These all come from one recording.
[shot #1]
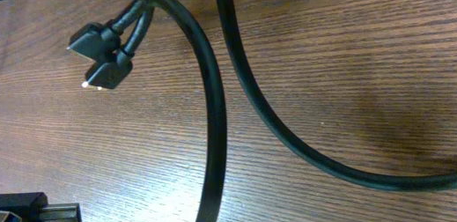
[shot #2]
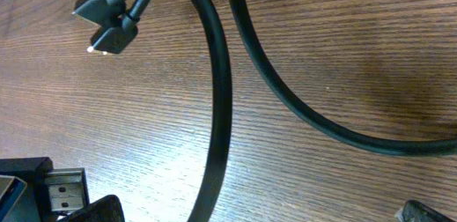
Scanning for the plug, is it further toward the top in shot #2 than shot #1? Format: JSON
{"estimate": "yes"}

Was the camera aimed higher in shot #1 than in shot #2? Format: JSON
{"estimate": "yes"}

